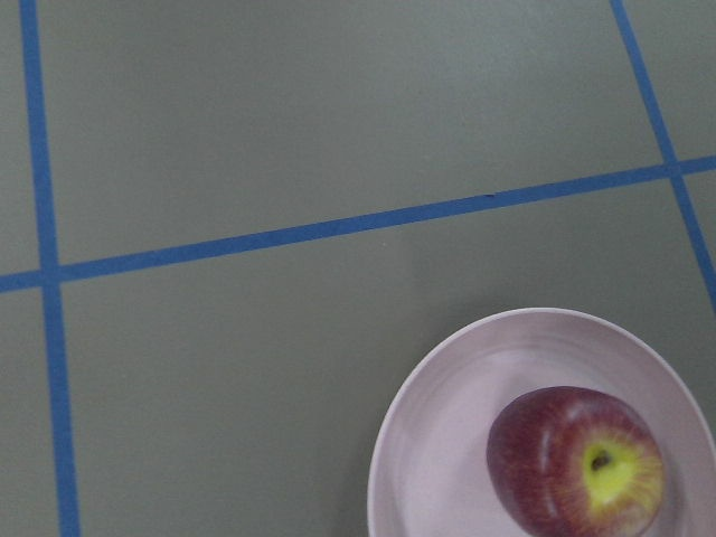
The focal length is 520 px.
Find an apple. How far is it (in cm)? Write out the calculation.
Position in the image: (577, 461)
Opposite edges: (487, 462), (662, 462)
Apparent span = 662 - 487 = 175 px
True span ≈ 8.1 cm
Distance = focal length × true span / apparent span = 520 × 8.1 / 175 = 24.1 cm
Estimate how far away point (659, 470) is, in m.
0.242
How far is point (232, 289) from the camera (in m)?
0.306
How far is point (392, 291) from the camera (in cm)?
31.6
